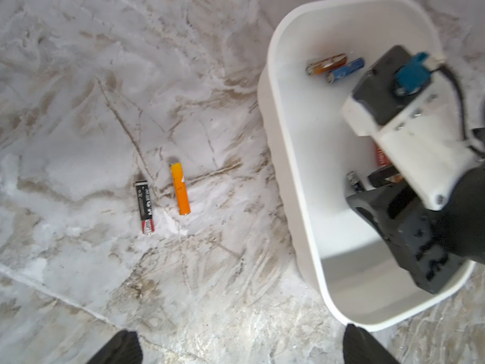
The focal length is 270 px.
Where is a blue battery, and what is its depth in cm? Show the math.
Pixel: (345, 70)
Endpoints: (326, 79), (364, 60)
Size in the image = √((364 − 326)² + (79 − 60)²) = 42 px
Real size ≈ 4.5 cm
Distance = focal length × real size / size in the image = 270 × 4.5 / 42 = 28.9 cm
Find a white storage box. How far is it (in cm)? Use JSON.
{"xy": [348, 265], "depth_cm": 28.5}
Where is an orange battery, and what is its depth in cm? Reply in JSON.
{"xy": [177, 173], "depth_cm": 23.5}
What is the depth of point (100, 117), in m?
0.229
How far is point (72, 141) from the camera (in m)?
0.223
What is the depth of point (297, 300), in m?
0.271
